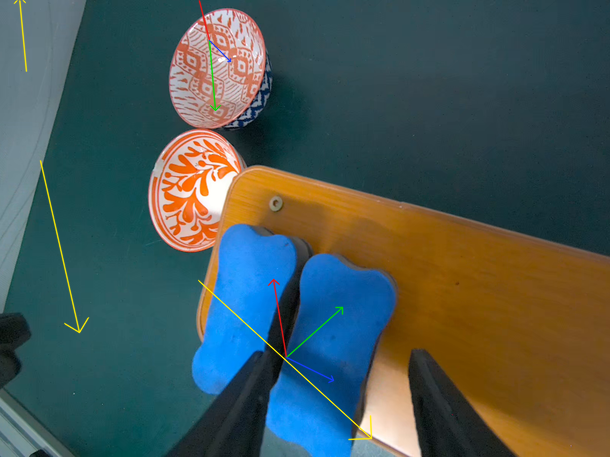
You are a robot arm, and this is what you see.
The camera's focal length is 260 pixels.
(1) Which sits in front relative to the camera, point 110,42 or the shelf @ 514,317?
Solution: The shelf @ 514,317
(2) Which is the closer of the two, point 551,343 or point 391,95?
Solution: Point 551,343
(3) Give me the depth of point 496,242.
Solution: Approx. 9.5 cm
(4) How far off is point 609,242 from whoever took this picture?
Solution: Approx. 18.5 cm
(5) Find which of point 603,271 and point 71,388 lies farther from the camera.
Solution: Point 71,388
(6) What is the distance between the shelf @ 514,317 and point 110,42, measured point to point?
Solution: Approx. 59.5 cm
